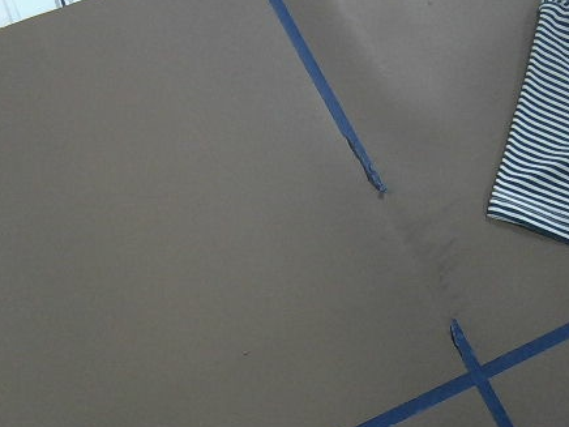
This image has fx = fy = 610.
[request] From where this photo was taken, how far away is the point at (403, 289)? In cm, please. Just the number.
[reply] 45
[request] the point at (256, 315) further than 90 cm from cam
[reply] No.
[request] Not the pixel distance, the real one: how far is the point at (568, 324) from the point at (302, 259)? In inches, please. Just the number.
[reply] 8
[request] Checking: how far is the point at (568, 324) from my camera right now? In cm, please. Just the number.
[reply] 45
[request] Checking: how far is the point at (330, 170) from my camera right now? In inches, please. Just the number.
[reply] 19
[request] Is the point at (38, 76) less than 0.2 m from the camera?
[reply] No.
